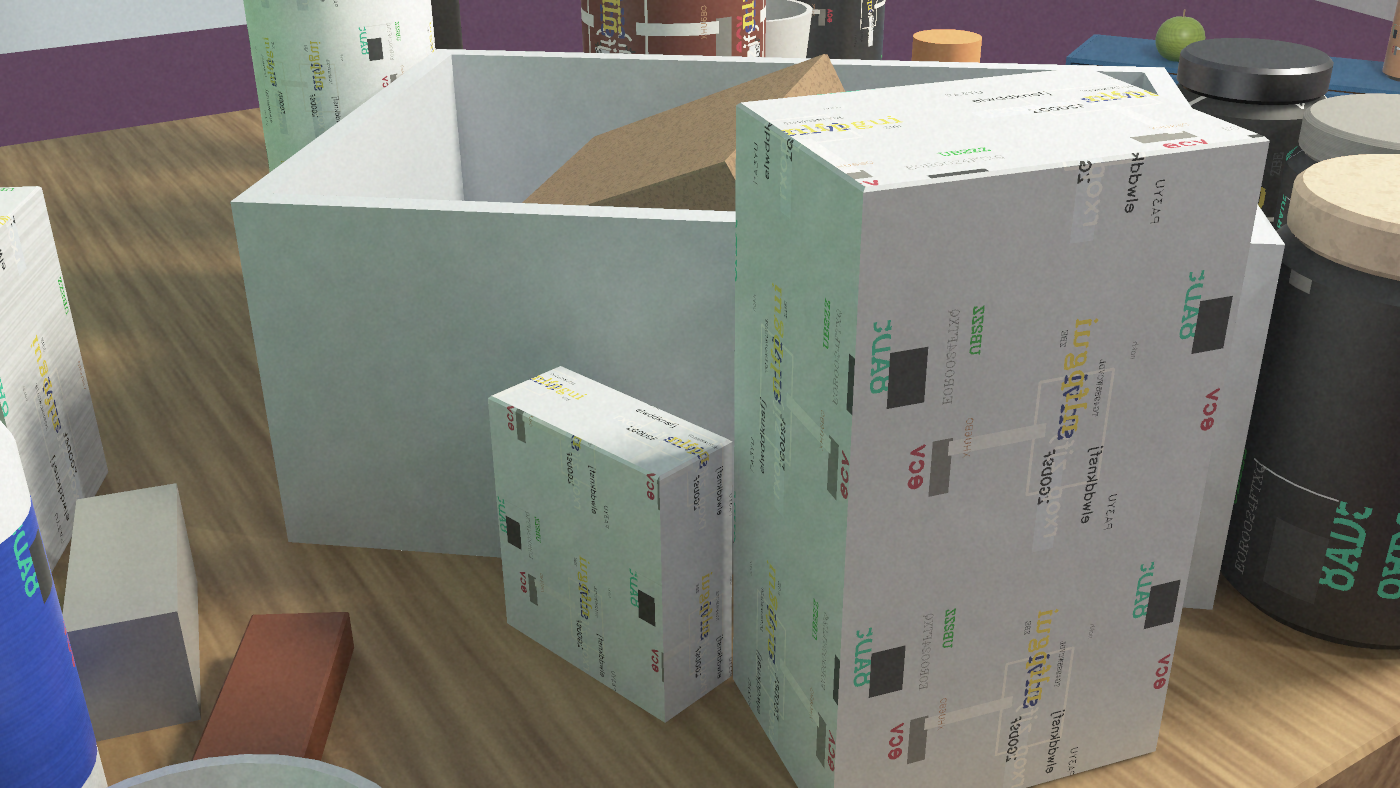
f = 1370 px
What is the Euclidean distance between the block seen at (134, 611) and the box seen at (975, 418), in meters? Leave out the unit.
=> 0.227
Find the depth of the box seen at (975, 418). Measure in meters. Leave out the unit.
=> 0.294
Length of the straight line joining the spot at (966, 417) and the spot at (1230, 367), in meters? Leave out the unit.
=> 0.132
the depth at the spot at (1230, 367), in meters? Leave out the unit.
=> 0.386
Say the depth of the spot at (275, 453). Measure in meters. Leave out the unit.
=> 0.444
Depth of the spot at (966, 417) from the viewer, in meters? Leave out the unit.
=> 0.293
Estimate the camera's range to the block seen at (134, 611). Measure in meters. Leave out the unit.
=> 0.363
